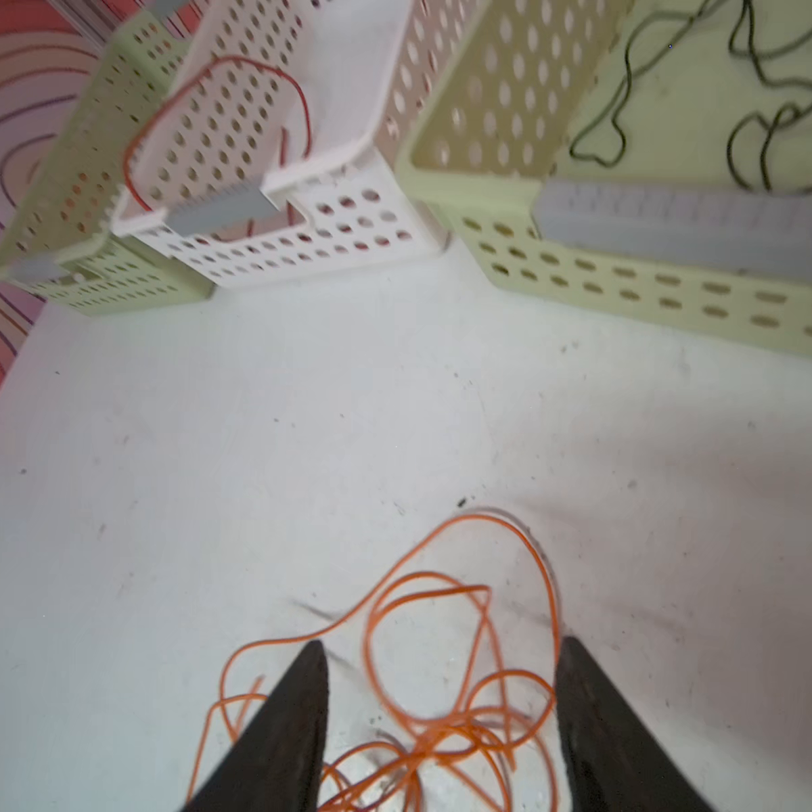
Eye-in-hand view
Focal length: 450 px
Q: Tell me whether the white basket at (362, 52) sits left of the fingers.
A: yes
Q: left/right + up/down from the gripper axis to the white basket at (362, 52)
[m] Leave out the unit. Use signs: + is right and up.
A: (-0.053, 0.161)
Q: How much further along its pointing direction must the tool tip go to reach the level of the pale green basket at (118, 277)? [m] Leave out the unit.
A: 0.294
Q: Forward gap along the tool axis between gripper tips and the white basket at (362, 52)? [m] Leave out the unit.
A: 0.396
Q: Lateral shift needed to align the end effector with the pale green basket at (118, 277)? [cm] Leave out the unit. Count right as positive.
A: -23.7
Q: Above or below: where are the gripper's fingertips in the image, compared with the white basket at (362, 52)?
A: below
